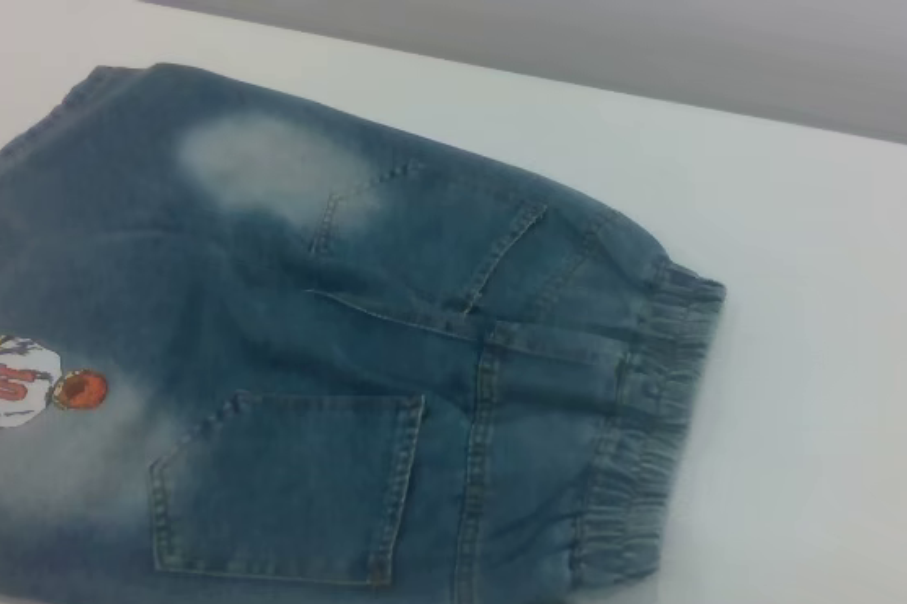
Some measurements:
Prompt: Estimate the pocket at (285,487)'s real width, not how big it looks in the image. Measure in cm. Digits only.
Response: 12.8

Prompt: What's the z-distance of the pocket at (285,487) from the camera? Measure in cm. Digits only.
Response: 50.0

